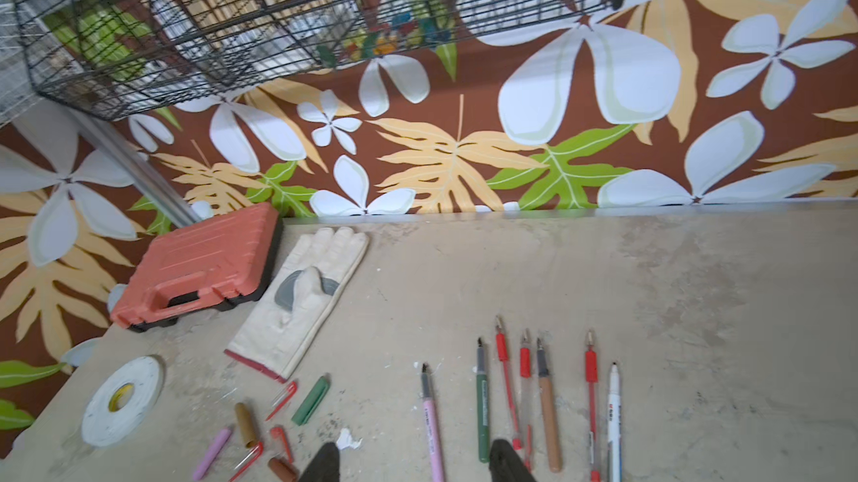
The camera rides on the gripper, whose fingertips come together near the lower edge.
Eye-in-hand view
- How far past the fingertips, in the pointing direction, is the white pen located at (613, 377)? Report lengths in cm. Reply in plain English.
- Depth-wise, along the approach, the white pen located at (613, 377) lies in front of the fingers by 18.9 centimeters.
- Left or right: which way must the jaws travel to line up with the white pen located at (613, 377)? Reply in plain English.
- Relative to my fingers, the white pen located at (613, 377) is on my right.
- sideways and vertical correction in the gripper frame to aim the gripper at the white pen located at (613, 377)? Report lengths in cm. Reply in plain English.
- The sideways and vertical offset from the gripper's axis to the white pen located at (613, 377) is 19.9 centimeters to the right and 14.4 centimeters down.
